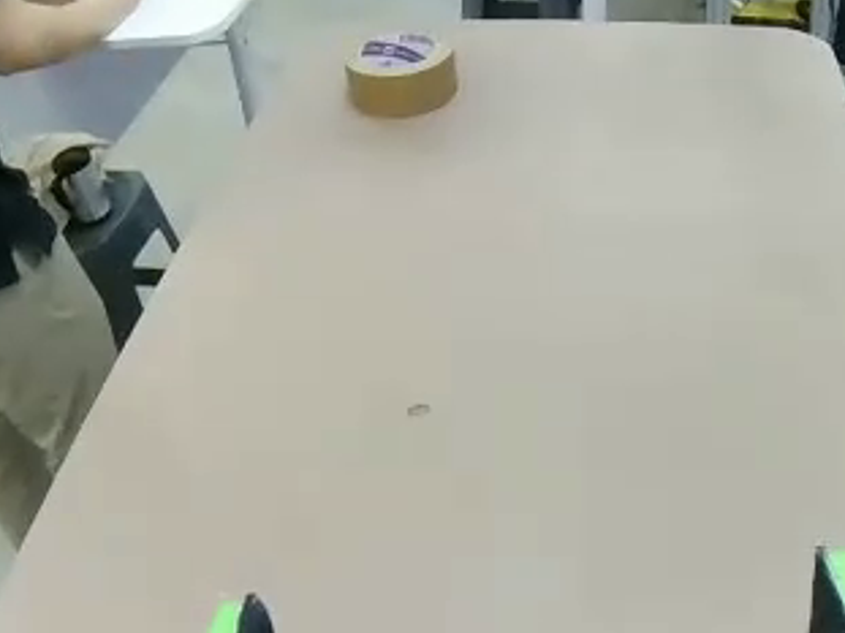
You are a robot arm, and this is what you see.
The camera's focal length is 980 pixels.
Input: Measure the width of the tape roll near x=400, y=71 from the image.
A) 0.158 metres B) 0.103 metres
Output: B
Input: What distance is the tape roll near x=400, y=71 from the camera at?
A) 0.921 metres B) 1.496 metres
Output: A
